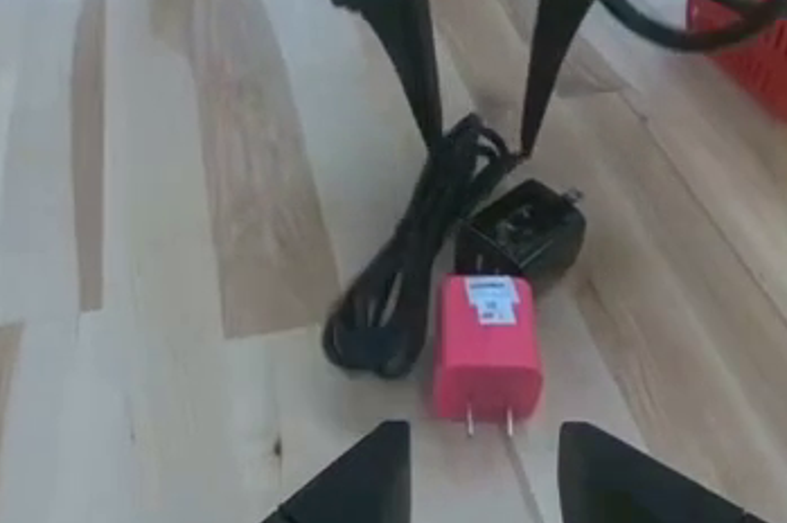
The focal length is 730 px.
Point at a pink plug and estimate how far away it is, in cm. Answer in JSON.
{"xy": [485, 346], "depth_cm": 23.0}
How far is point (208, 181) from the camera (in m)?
0.323
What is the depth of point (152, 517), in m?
0.227
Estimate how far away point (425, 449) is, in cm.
24.5
